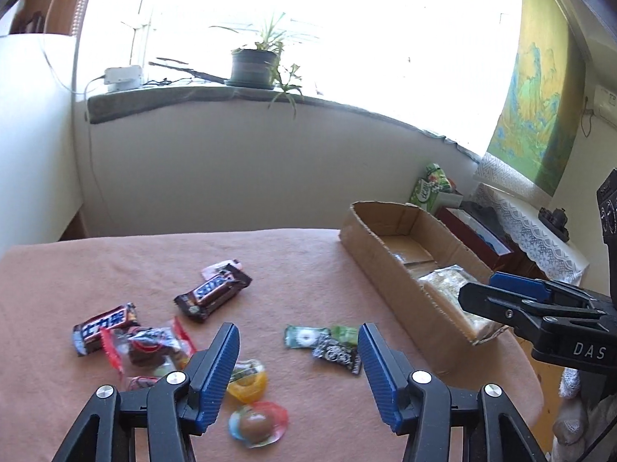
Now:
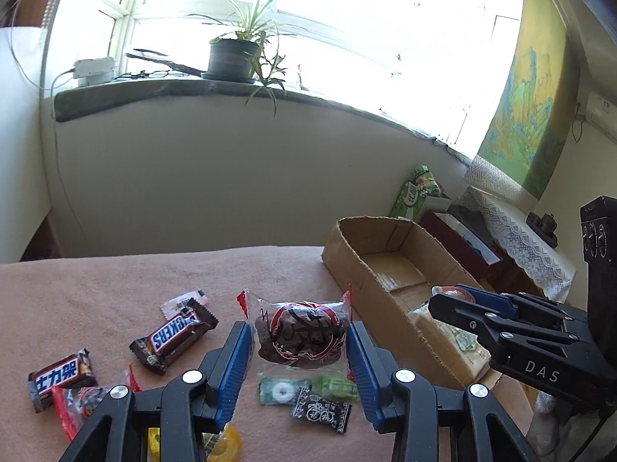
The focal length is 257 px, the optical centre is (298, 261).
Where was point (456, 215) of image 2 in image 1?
[469, 211]
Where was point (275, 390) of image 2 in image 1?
[299, 335]
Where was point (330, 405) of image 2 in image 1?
[347, 348]
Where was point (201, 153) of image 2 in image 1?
[227, 154]
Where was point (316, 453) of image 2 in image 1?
[334, 390]
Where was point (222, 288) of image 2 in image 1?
[253, 259]
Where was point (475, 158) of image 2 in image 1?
[485, 155]
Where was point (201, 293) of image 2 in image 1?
[235, 261]
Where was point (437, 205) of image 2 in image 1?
[449, 201]
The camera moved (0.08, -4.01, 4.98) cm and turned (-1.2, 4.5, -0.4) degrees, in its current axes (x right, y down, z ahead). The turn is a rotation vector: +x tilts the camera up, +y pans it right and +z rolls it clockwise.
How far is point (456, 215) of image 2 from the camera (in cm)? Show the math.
Match in image 1: (469, 211)
Lens distortion: too large to triangulate
Estimated depth ≈ 91.9 cm
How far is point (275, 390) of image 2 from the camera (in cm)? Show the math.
Match in image 1: (299, 335)
Lens distortion: too large to triangulate
Estimated depth ≈ 19.5 cm
